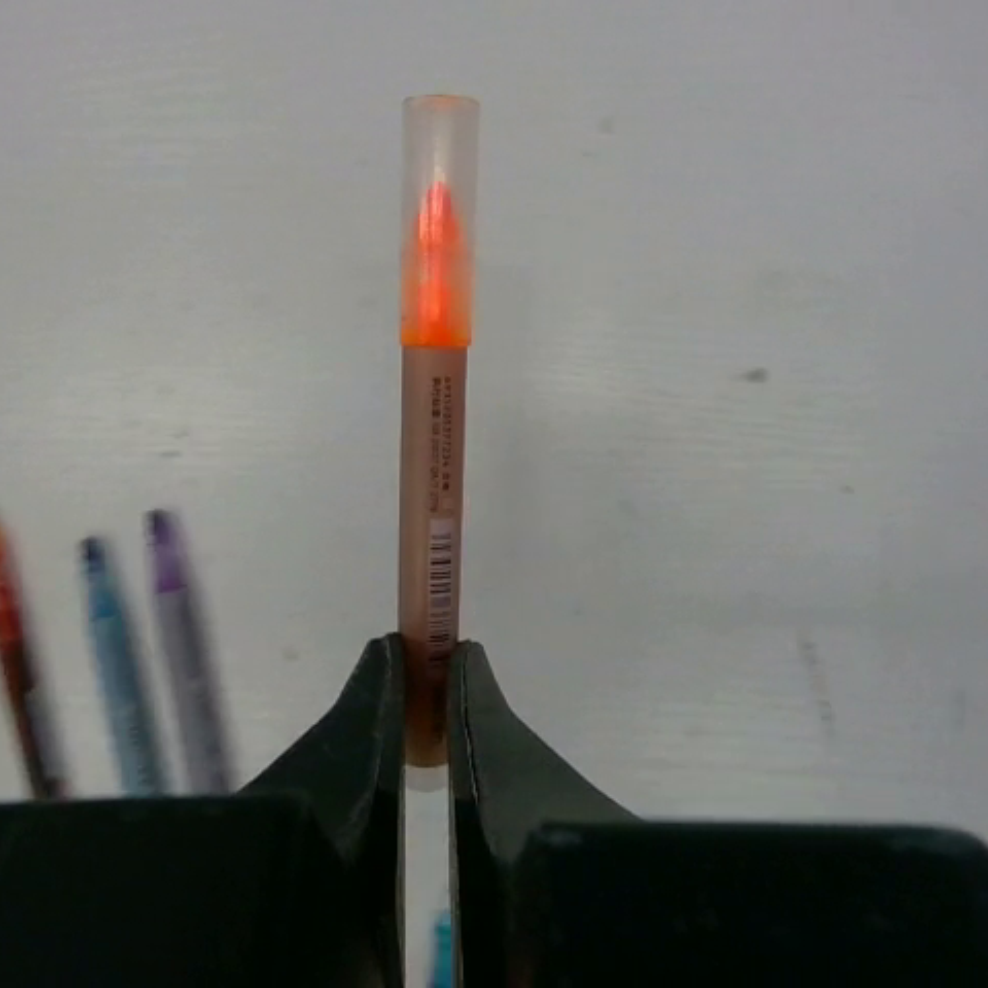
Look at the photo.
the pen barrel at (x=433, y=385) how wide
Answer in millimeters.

10 mm

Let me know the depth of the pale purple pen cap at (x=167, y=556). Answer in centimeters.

25.5 cm

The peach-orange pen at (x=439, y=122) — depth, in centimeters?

12.8 cm

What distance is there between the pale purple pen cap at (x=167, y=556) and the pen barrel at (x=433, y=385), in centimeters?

15.4 cm

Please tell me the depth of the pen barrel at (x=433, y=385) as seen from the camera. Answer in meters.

0.130 m

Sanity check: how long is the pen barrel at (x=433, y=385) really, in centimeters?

6.5 cm

